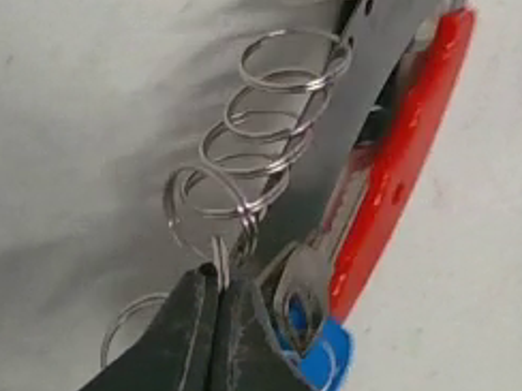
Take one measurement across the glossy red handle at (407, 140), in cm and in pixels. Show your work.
Physical span: about 9.4 cm
Endpoints: (332, 315), (464, 8)
Span in pixels = sqrt((464 - 332)^2 + (315 - 8)^2) = 334 px
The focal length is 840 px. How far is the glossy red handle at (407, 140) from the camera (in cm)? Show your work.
Depth = focal length * physical span / span in pixels = 840 * 9.4 / 334 = 23.6 cm
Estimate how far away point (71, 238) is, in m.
0.184
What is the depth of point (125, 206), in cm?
19.1
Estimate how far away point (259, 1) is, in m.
0.203
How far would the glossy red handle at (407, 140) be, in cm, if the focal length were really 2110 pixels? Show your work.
Depth = focal length * physical span / span in pixels = 2110 * 9.4 / 334 = 59.4 cm
